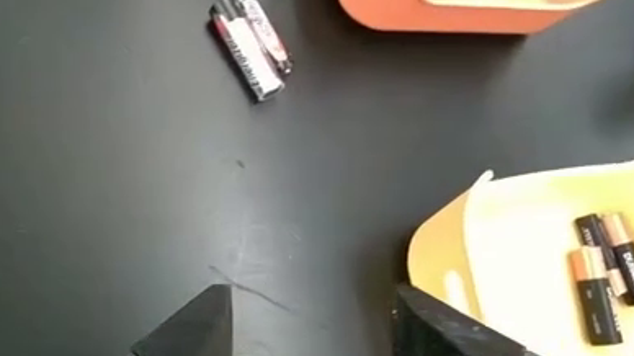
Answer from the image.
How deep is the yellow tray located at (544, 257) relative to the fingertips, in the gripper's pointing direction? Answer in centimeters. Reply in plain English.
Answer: Moving straight along its axis, the tool tip reaches the level of the yellow tray located at (544, 257) after 13.9 cm.
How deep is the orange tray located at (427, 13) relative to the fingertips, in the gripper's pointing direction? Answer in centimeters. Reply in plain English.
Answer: Moving straight along its axis, the tool tip reaches the level of the orange tray located at (427, 13) after 17.8 cm.
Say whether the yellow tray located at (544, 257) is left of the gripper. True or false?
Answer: False
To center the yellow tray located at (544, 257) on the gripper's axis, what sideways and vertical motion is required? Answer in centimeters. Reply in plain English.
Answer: The sideways and vertical offset from the gripper's axis to the yellow tray located at (544, 257) is 13.2 cm right and 5.3 cm down.
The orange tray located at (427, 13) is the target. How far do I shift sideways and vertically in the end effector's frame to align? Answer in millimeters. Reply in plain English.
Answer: The alignment correction needed for the orange tray located at (427, 13) in the tool frame is 73 mm right and 58 mm up.
